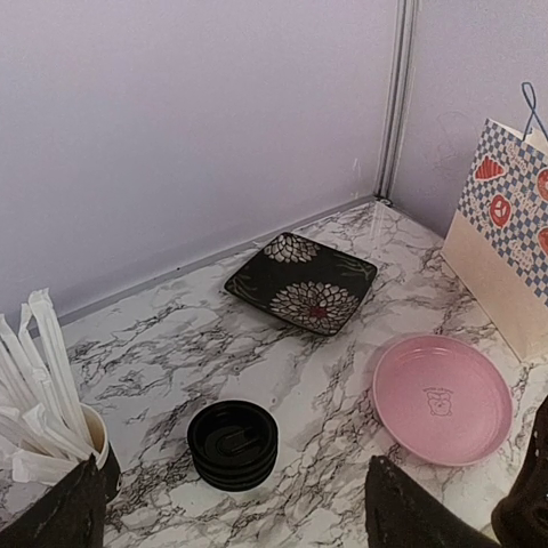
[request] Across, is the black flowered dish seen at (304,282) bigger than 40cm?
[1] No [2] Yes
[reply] [1]
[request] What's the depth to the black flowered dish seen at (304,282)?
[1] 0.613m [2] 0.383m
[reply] [1]
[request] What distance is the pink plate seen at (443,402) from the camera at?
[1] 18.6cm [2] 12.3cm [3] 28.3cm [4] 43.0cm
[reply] [4]
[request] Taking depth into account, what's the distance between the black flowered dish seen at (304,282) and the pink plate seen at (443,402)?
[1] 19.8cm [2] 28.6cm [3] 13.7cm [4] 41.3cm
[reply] [2]
